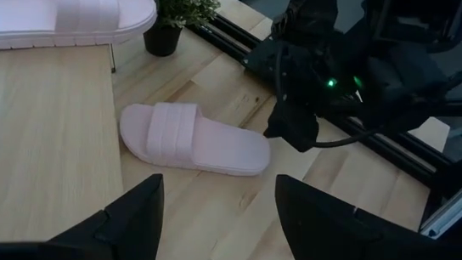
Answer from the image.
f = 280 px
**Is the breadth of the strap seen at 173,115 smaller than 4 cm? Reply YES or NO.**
NO

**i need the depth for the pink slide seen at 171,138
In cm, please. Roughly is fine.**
Approximately 42 cm

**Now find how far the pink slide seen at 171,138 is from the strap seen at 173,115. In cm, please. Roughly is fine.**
Approximately 4 cm

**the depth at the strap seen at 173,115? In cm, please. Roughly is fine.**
Approximately 43 cm

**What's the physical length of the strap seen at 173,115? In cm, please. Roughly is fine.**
Approximately 10 cm

